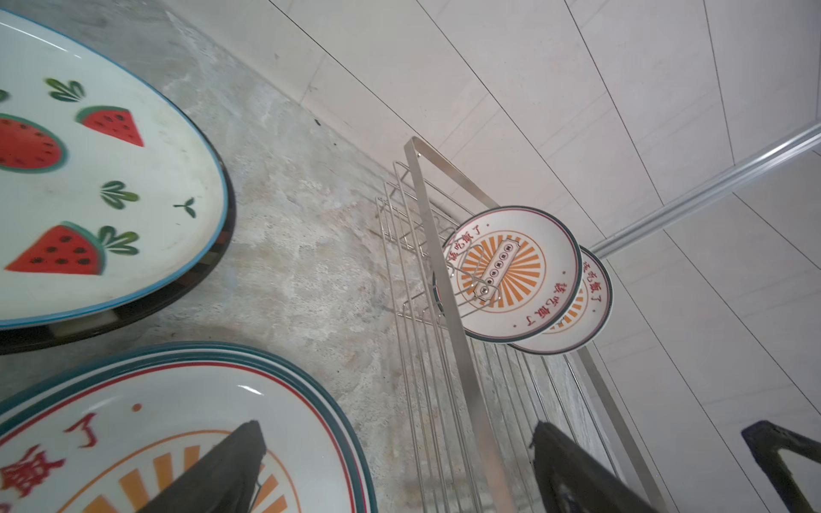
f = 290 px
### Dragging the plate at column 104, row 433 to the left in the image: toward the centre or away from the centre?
away from the centre

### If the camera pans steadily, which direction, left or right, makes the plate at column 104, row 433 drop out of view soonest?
right

